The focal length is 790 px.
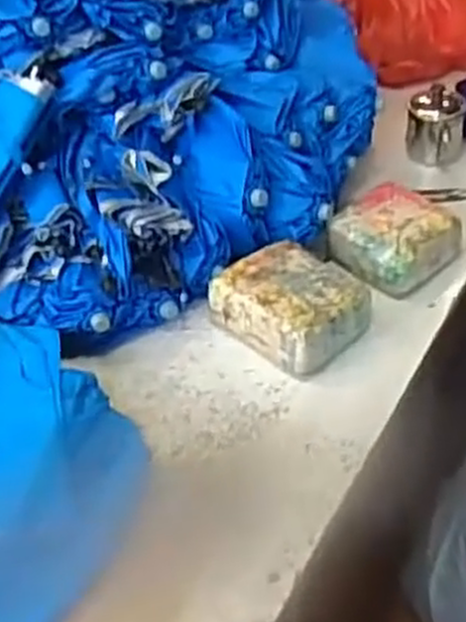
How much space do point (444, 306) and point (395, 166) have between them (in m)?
0.300

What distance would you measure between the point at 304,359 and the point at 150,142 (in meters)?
0.342

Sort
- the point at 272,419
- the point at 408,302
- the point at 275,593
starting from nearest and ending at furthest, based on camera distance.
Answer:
the point at 275,593 → the point at 272,419 → the point at 408,302

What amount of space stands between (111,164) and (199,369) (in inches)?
10.30

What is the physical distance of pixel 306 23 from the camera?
111.5 cm

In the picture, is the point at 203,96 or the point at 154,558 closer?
the point at 154,558

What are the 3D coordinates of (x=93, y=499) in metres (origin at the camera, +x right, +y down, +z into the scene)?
(-0.123, 0.168, 0.718)

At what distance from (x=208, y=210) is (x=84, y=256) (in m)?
0.149

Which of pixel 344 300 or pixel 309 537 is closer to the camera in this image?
pixel 309 537

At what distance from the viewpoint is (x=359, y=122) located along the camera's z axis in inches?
39.73

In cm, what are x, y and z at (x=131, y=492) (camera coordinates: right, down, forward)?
(-9.3, 16.8, 74.3)

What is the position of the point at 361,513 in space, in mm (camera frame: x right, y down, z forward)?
(216, 339, 1319)

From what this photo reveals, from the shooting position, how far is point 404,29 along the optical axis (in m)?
1.248

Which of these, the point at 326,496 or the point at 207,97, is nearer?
the point at 326,496

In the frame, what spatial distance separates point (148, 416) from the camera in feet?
2.716

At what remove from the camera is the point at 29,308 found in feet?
2.902

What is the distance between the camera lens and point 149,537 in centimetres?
72.7

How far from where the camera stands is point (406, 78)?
126.6cm

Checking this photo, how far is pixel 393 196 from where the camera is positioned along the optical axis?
0.968m

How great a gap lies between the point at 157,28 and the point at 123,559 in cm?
65.2

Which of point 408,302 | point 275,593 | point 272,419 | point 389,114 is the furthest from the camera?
point 389,114

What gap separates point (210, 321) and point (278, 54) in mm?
403

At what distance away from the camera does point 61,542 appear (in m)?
0.696
